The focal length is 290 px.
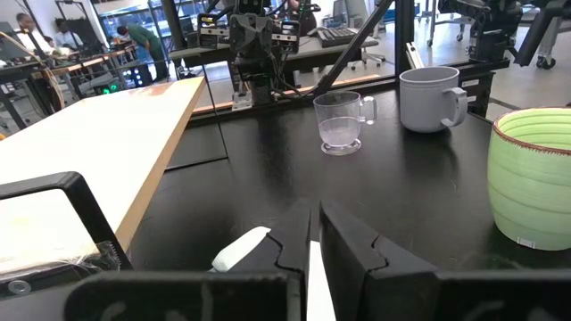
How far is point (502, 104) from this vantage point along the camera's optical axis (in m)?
2.38

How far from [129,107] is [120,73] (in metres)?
4.71

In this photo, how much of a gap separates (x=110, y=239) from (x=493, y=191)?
0.29 metres

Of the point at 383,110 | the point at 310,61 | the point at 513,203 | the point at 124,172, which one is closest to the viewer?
the point at 124,172

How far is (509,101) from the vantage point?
252.3 cm

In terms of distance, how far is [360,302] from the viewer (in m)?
0.06

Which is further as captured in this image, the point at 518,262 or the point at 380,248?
the point at 518,262

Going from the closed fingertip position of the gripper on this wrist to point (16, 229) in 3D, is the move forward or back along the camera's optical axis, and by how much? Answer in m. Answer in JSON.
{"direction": "forward", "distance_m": 0.034}

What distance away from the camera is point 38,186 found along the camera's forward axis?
0.326ft

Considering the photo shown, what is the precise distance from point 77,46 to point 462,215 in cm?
501.8

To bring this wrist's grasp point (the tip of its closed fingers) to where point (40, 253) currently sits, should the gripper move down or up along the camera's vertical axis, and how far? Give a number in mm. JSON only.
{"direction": "down", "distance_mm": 20}

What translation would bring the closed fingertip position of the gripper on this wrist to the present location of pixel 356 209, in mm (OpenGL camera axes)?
(71, -36, -230)

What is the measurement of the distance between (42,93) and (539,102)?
5411 mm

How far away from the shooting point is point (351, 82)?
79.4 centimetres

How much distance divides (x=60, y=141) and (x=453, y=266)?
1.246 feet

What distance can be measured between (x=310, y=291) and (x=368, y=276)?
0.679ft

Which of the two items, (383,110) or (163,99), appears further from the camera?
(383,110)

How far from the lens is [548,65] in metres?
3.13

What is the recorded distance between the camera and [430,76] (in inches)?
18.61

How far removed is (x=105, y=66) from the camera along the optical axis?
418.5 centimetres

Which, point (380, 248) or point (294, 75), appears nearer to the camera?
point (380, 248)

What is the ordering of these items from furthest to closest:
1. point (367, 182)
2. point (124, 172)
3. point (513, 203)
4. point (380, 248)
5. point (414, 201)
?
point (367, 182) > point (414, 201) > point (513, 203) > point (124, 172) > point (380, 248)

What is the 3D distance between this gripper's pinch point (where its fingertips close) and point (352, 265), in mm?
43

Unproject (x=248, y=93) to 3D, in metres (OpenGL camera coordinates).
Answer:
(-0.110, 0.198, -0.815)

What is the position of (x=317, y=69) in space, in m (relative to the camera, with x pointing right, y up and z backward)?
(0.113, 0.357, -1.100)

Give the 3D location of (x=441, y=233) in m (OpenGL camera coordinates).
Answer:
(0.154, -0.070, -0.287)

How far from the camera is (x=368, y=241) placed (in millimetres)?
71
